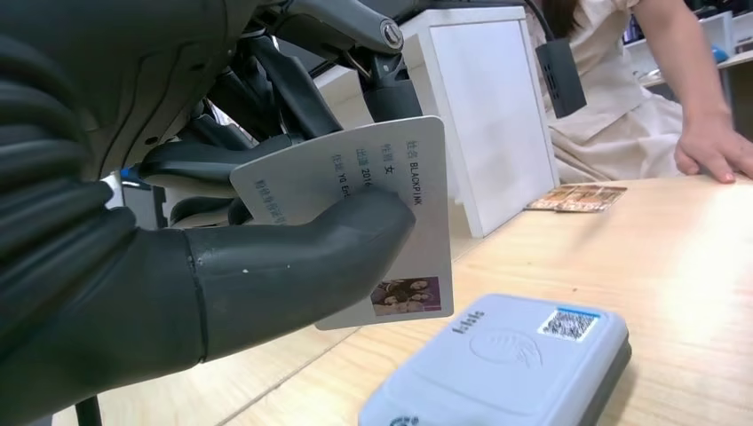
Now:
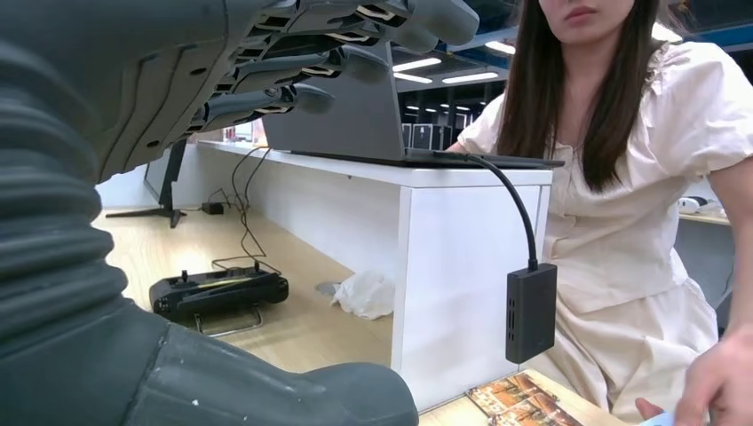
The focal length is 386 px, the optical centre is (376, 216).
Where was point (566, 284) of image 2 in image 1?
[560, 126]
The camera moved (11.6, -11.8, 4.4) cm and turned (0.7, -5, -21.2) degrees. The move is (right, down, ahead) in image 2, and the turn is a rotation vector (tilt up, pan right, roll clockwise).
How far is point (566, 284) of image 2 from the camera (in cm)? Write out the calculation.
Same point in image 1: (560, 126)
Lens distortion: small
With the camera's turn undone = (560, 126) rotated by (-0.7, 5, 21.2) degrees = (623, 209)
Disparity in y = 209 − 284 = -75 px
Pixels from centre = 209 − 216 = -7 px
Depth = (focal length × move down − pixels from centre × move ahead) / disparity = (386 × (-11.8) − (-7) × 4.4) / (-75) = (-4554.8 − (-30.8)) / (-75) = -4524 / (-75) = 60.3 cm
